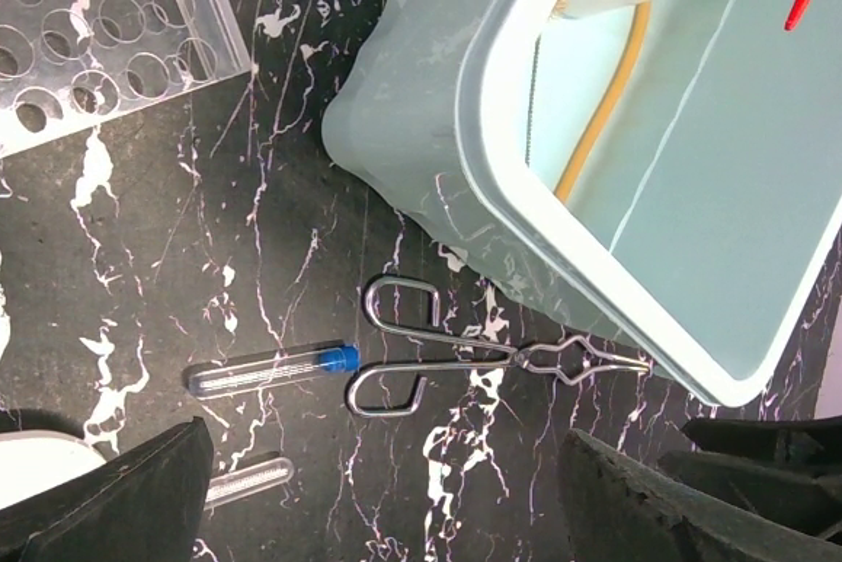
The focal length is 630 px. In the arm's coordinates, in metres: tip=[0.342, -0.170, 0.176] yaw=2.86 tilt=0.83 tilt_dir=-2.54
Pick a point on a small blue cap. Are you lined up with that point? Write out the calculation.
Small blue cap: pixel (338, 360)
Going straight down, the gripper lands at: (176, 318)
Offset right in the picture ≈ 0.075 m
Offset up in the picture ≈ -0.029 m
Picture right, in the arm's axes = (cos(yaw), sin(yaw)) = (cos(2.86), sin(2.86)) = (-0.961, 0.278)
Picture up, in the arm's axes = (-sin(yaw), cos(yaw)) = (-0.278, -0.961)
Move = offset right × picture right + offset up × picture up = 0.075 × (-0.961, 0.278) + (-0.029) × (-0.278, -0.961) = (-0.064, 0.049) m
Goal = tip + move = (0.342, -0.170) + (-0.064, 0.049) = (0.278, -0.121) m
Length of the move = √((-0.064)² + 0.049²) = 0.081 m
Lined up (within 0.02 m)? 0.081 ≥ 0.02, so no
